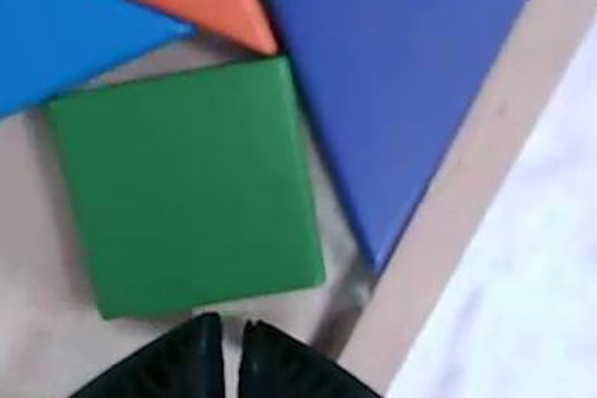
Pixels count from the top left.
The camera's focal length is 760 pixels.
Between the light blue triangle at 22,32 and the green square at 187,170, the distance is 1 in.
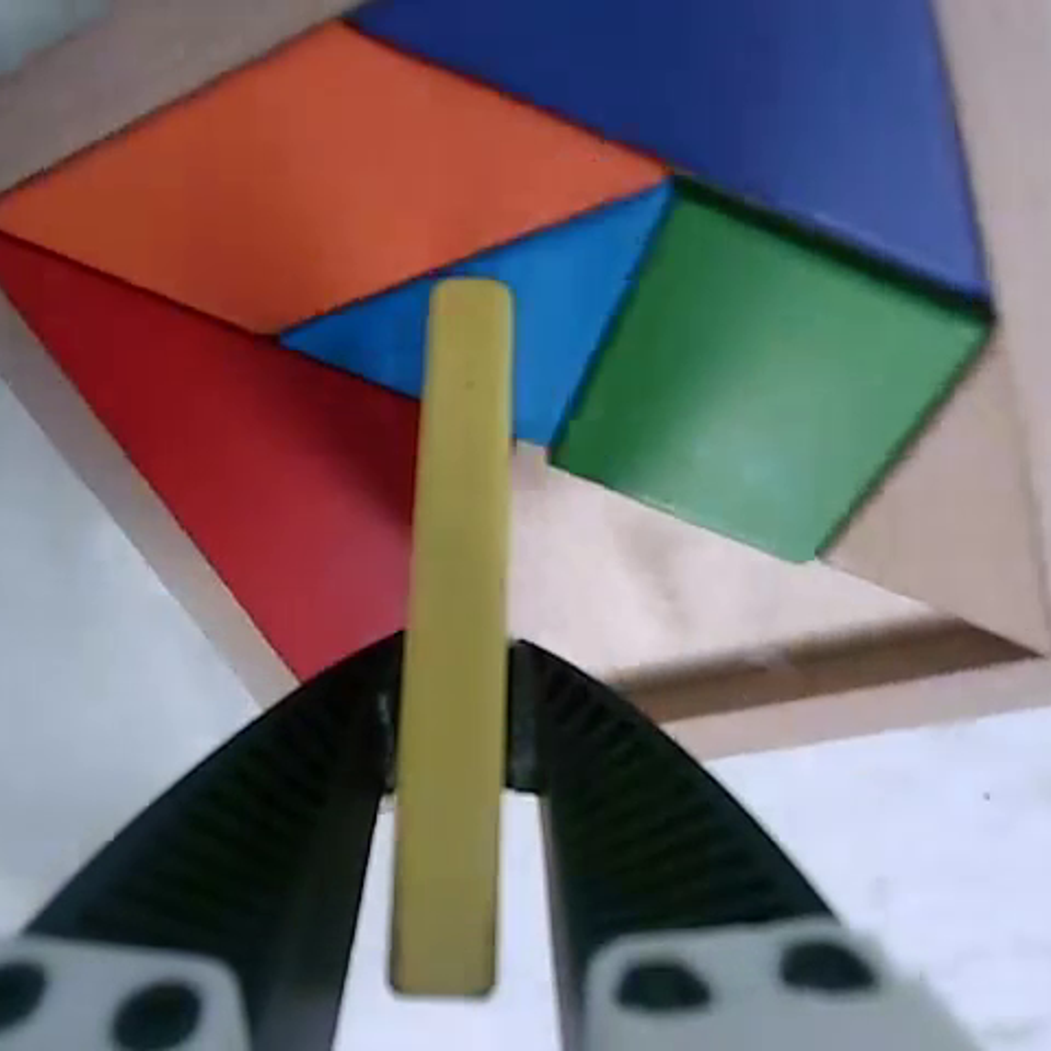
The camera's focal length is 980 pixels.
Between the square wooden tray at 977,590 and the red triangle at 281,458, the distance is 4 in.
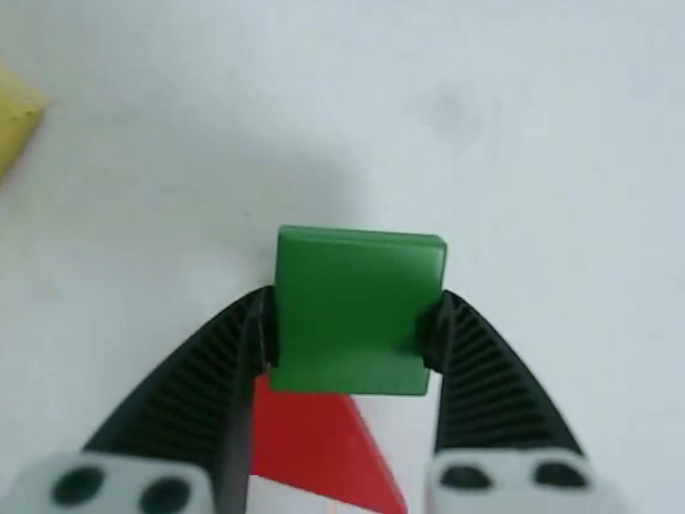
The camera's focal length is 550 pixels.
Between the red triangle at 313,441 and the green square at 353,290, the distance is 3 in.
